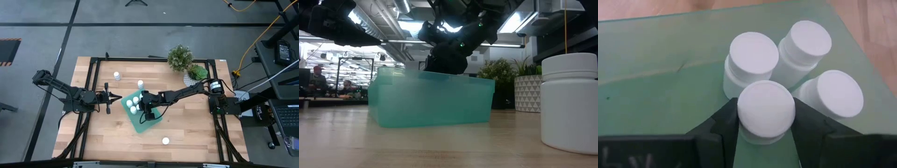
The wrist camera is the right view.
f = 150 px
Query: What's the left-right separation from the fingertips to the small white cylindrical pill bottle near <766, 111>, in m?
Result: 0.001 m right
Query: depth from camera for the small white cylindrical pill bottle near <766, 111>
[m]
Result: 0.092 m
